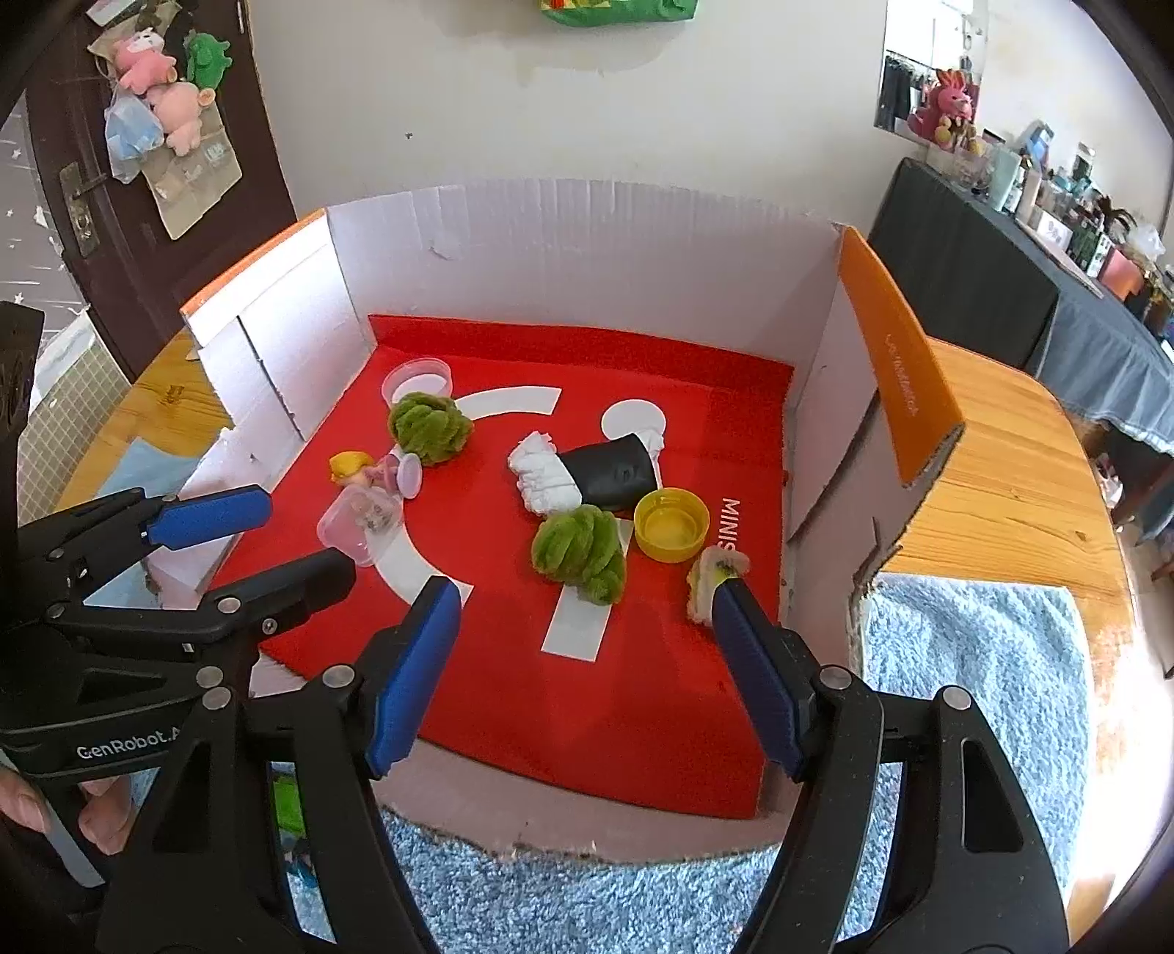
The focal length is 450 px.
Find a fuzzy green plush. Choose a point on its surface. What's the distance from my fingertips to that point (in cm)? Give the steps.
Where the fingertips would meet: at (587, 594), depth ~ 12.9 cm
Fuzzy green plush: at (577, 548), depth ~ 15.6 cm
Forward = object depth - fingertip depth = 15.6 - 12.9 = 2.7 cm
Right of the fingertips ~ -0.3 cm
Down from the fingertips ~ -0.9 cm
Distance = sqrt(forward**2 + right**2 + down**2) = sqrt(2.7**2 + (-0.3)**2 + (-0.9)**2) = 2.9 cm
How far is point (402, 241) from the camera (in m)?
0.215
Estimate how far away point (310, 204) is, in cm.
114.4
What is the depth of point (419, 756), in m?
0.118
